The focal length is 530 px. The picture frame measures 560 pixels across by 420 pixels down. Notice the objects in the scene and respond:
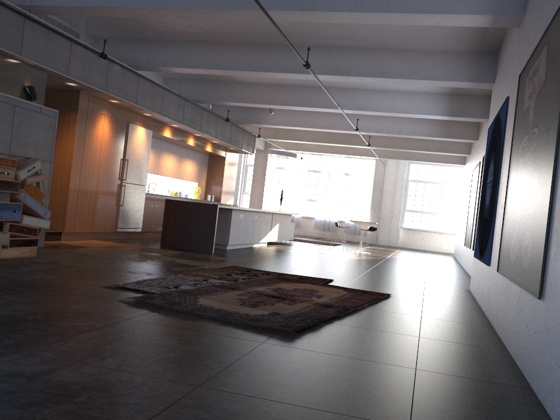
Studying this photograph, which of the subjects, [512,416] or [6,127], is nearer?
[512,416]

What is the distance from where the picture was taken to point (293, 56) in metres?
9.66

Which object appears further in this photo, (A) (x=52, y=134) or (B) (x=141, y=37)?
(B) (x=141, y=37)

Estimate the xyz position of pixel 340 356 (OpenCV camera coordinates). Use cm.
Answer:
(42, 103, 372)

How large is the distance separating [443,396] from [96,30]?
9.58 metres

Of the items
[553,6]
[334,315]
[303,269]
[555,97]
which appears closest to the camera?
[555,97]

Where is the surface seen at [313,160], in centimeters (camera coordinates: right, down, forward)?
(154, -223, 2425)

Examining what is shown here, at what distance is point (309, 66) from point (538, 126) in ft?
15.5

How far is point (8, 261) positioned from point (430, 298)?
5.42 m

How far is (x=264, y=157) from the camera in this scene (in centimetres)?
2179

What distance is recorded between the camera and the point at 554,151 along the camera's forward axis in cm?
342

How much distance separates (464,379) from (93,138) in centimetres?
862

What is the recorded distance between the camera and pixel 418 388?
3163 mm

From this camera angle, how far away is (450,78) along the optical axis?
8.88 meters

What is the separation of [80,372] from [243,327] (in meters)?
1.64

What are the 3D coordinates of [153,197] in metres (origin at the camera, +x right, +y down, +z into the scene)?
(-2.95, -0.30, 12.57)

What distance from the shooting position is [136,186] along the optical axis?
11.7 meters

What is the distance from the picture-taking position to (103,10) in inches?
298

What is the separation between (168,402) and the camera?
2.56 metres

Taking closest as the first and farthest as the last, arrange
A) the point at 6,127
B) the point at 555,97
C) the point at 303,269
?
the point at 555,97
the point at 6,127
the point at 303,269

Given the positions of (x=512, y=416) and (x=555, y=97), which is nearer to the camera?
(x=512, y=416)

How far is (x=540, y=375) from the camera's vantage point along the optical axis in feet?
10.6

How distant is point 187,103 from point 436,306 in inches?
323
